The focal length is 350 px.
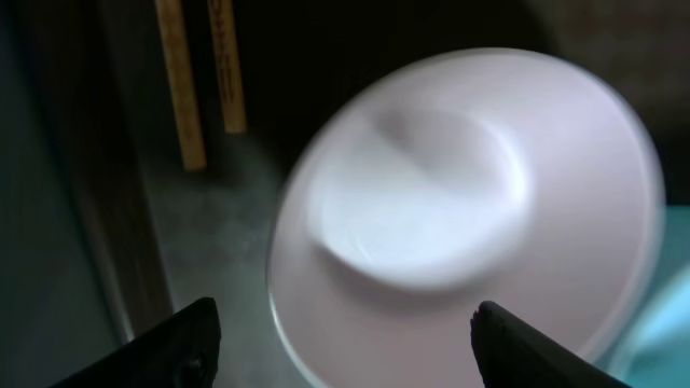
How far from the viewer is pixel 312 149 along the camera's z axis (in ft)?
0.427

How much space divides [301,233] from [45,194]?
84mm

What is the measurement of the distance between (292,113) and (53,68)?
0.240 ft

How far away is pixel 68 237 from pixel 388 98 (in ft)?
0.390

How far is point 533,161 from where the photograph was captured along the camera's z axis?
13.7cm

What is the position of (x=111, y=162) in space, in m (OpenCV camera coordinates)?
(-0.080, -0.011, 0.117)

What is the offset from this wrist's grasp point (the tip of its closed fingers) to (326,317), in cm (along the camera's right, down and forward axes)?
(-0.8, 1.5, 4.3)

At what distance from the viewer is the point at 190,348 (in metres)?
0.079

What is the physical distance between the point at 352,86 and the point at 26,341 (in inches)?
5.77

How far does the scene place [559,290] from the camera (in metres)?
0.132

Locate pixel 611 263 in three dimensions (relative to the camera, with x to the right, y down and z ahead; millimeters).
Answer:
(92, 24, 120)

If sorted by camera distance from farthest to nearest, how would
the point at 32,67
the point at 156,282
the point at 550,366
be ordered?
the point at 156,282
the point at 32,67
the point at 550,366

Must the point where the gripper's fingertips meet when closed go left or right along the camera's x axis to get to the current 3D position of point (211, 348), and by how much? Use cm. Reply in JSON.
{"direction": "left", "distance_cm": 3.5}

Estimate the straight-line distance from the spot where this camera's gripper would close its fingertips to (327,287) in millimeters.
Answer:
48

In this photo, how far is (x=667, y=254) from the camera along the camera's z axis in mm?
130

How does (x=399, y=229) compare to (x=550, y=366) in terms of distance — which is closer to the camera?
(x=550, y=366)

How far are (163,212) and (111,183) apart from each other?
0.063ft

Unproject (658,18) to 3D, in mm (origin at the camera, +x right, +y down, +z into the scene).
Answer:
(122, -69, 136)

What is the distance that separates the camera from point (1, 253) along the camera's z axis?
4.44 inches

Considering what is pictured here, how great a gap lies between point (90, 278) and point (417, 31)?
0.143 meters

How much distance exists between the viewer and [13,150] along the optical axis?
105mm

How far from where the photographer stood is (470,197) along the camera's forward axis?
14.4 cm

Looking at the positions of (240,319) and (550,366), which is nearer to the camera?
(550,366)

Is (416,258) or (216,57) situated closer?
(216,57)

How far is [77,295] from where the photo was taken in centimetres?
12.0

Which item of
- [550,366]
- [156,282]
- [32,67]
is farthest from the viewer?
[156,282]

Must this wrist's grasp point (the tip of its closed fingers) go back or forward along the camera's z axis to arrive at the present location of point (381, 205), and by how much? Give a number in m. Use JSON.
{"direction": "forward", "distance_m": 0.044}
